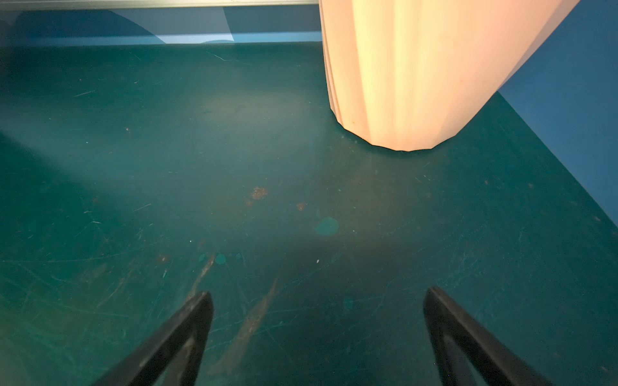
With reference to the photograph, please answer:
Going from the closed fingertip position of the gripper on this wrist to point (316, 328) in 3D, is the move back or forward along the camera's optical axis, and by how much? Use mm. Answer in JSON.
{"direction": "forward", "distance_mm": 45}

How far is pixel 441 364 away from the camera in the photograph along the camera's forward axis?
0.082 meters

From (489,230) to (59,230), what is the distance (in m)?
0.353

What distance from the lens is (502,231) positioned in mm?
174

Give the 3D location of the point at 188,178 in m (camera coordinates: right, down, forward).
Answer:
(-0.118, 0.001, 0.209)

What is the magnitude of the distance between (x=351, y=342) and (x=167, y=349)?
0.347 feet

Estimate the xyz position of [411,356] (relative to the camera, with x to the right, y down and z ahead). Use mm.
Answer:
(61, 101, 130)

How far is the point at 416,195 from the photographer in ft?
0.640

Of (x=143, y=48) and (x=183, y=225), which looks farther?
(x=143, y=48)

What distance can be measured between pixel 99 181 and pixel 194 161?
0.287 ft

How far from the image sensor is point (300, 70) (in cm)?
32.0

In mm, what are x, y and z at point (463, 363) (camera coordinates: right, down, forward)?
(54, 62, 77)

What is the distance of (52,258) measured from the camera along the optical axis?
167mm

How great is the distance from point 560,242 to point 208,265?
0.892ft

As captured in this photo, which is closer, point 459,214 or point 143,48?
point 459,214

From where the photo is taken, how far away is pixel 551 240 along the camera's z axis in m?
0.169

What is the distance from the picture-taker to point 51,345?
0.136m

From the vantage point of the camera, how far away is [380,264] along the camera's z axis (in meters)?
0.161

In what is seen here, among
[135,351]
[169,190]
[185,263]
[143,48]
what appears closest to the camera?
[135,351]

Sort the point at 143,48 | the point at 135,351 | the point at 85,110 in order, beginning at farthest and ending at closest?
1. the point at 143,48
2. the point at 85,110
3. the point at 135,351

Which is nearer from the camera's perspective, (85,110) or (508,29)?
(508,29)

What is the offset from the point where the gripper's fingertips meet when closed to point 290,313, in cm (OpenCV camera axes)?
(-1.2, 3.4, 5.0)

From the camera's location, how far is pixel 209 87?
29.8 cm

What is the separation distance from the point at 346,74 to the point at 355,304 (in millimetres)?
168

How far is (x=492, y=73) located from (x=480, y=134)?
4.28 inches

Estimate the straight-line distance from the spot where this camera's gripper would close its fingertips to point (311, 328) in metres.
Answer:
0.060

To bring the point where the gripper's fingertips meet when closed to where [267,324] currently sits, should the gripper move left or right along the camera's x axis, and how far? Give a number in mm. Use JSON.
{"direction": "left", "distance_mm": 27}
